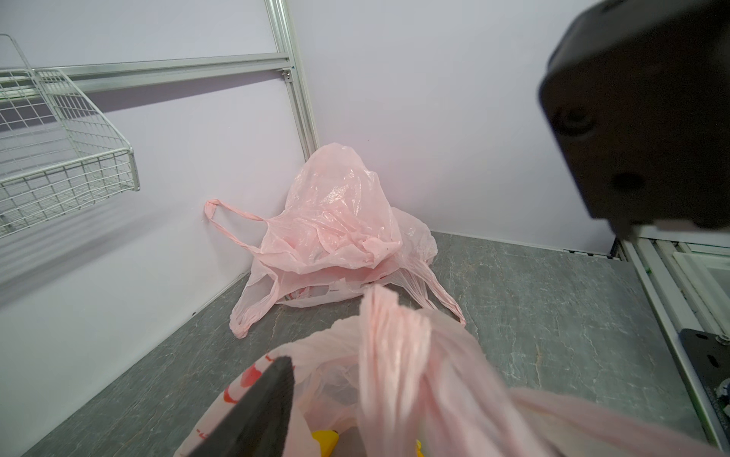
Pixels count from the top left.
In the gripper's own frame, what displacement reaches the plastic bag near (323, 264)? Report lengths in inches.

left 3.1; down 6.8; forward 12.3

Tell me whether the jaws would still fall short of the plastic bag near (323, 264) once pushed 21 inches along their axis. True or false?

false

